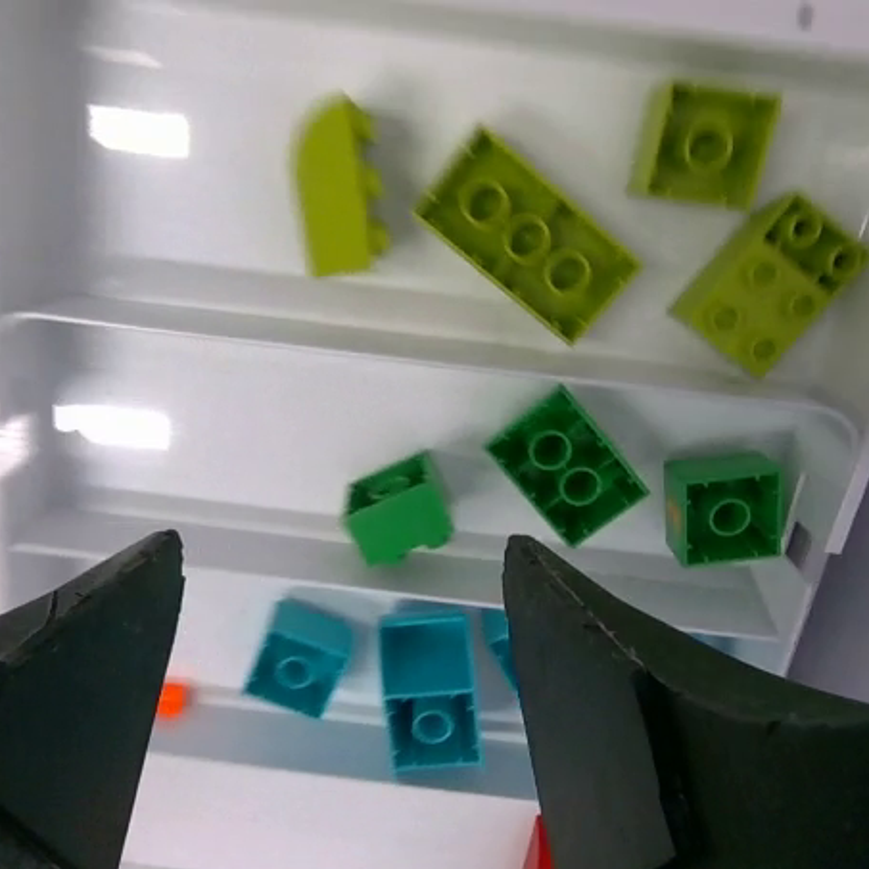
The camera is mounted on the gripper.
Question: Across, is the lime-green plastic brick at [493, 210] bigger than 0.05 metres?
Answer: nope

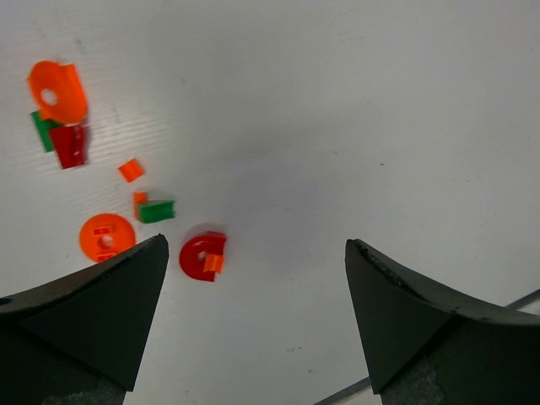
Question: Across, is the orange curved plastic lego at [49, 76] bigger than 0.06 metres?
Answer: nope

